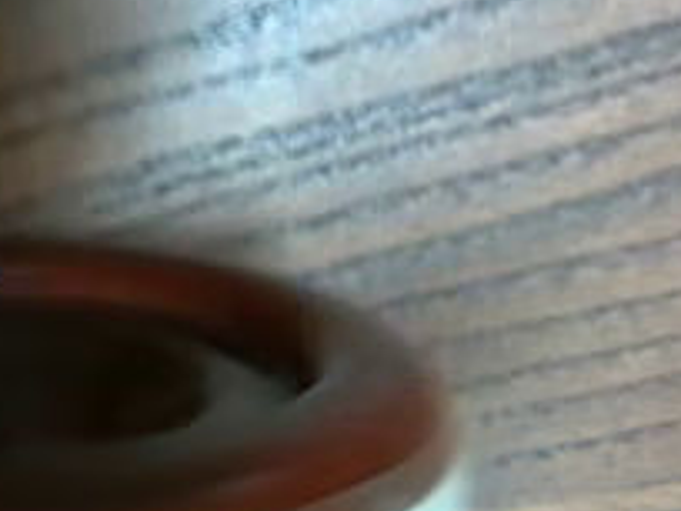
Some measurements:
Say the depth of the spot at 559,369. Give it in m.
0.131

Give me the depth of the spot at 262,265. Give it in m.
0.119

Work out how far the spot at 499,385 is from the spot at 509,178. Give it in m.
0.023

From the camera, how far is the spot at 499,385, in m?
0.129

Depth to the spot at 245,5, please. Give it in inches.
4.4

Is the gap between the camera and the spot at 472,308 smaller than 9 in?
yes

